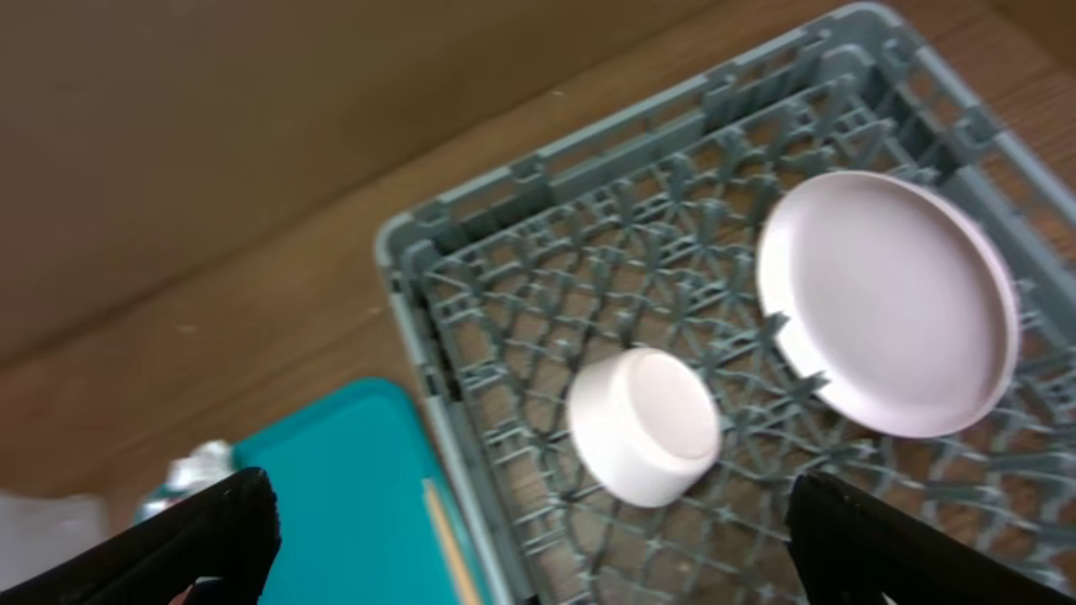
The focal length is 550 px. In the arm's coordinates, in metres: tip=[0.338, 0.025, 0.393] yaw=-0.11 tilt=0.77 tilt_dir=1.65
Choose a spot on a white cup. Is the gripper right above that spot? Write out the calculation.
White cup: at (644, 426)
Spot straight below the gripper: (610, 489)
Error right in the image ~ 0.026 m
Error up in the image ~ 0.041 m
Image right, in the arm's axes = (cos(yaw), sin(yaw)) = (cos(-0.11), sin(-0.11)) = (0.994, -0.110)
Image up, in the arm's axes = (-sin(yaw), cos(yaw)) = (0.110, 0.994)
Move = error right * image right + error up * image up = 0.026 * (0.994, -0.110) + 0.041 * (0.110, 0.994) = (0.030, 0.038) m
New position = tip + move = (0.338, 0.025) + (0.030, 0.038) = (0.368, 0.063) m
Length of the move = sqrt(0.030**2 + 0.038**2) = 0.048 m
Lined up (within 0.02 m)? 0.048 >= 0.02, so no
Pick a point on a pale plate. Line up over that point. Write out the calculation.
Pale plate: at (883, 271)
Spot straight below the gripper: (610, 489)
Error right in the image ~ 0.187 m
Error up in the image ~ 0.138 m
Image right, in the arm's axes = (cos(yaw), sin(yaw)) = (cos(-0.11), sin(-0.11)) = (0.994, -0.110)
Image up, in the arm's axes = (-sin(yaw), cos(yaw)) = (0.110, 0.994)
Move = error right * image right + error up * image up = 0.187 * (0.994, -0.110) + 0.138 * (0.110, 0.994) = (0.201, 0.117) m
New position = tip + move = (0.338, 0.025) + (0.201, 0.117) = (0.539, 0.142) m
Length of the move = sqrt(0.201**2 + 0.117**2) = 0.233 m
Already lined up (within 0.02 m)? 0.233 >= 0.02, so no
